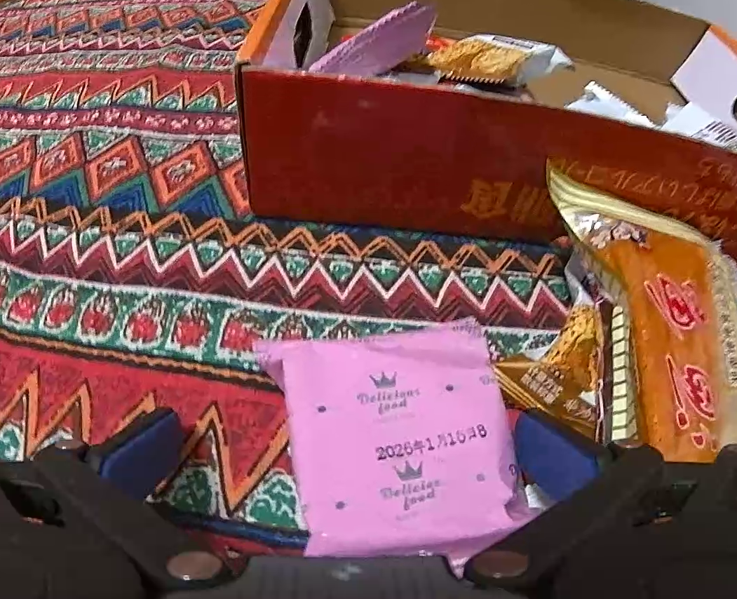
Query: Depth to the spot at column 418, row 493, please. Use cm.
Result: Somewhere near 12.3 centimeters.
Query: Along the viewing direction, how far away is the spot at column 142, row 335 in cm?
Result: Somewhere near 17.3 centimeters.
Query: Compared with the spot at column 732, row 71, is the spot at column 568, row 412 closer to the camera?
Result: Yep
